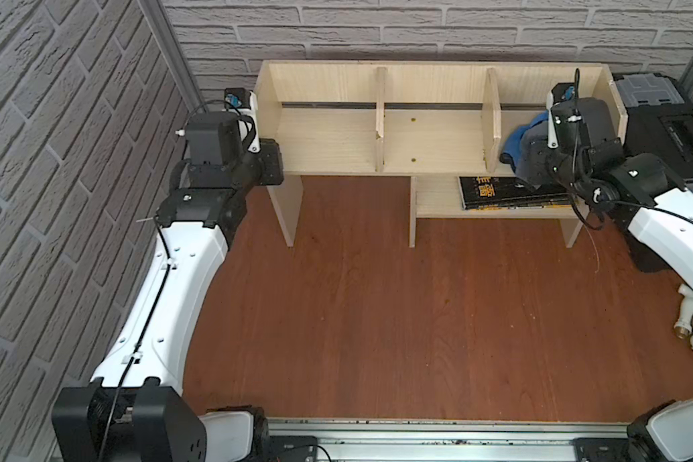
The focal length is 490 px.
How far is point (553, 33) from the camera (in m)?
1.08
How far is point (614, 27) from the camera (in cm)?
106.9
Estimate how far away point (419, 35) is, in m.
1.08
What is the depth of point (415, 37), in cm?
108.8
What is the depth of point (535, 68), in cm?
81.4
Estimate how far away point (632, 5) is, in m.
1.02
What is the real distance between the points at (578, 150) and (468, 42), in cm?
58.4
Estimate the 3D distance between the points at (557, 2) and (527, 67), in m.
0.30
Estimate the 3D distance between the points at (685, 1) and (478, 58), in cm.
44.2
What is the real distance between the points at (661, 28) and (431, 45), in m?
0.51
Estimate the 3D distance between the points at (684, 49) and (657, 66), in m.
0.06
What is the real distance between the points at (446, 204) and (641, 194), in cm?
43.1
